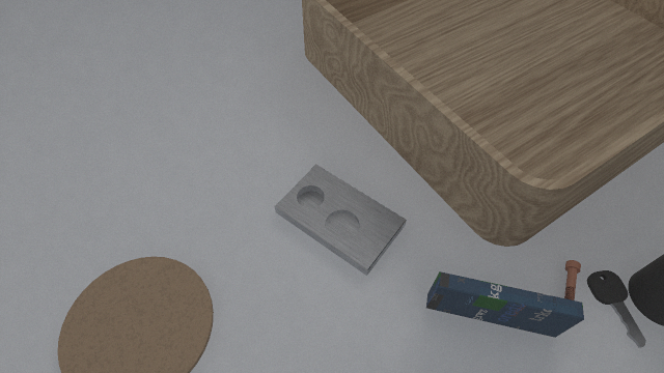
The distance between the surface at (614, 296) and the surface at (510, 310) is 8.9 cm.
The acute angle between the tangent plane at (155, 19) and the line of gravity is 90 degrees.
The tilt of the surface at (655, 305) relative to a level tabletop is 90 degrees.
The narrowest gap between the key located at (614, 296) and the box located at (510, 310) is 3.7 cm.
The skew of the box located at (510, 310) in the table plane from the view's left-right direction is 13 degrees.
